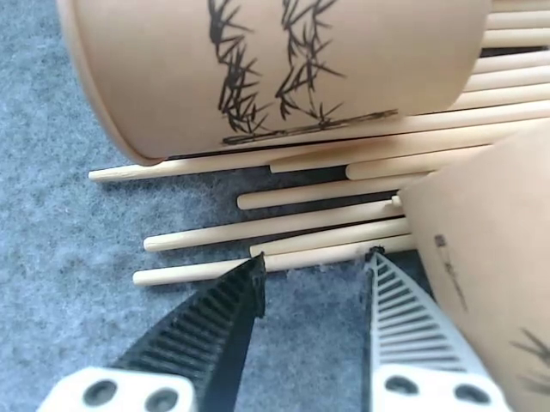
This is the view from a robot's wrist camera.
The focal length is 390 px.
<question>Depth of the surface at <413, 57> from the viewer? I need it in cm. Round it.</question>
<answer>9</answer>
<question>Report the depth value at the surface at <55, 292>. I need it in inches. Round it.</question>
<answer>6</answer>
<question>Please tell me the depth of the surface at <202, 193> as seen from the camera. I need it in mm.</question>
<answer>148</answer>
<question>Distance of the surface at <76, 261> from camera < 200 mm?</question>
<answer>yes</answer>
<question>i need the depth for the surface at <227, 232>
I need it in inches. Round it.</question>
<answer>5</answer>
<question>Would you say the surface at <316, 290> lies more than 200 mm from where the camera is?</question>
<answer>no</answer>
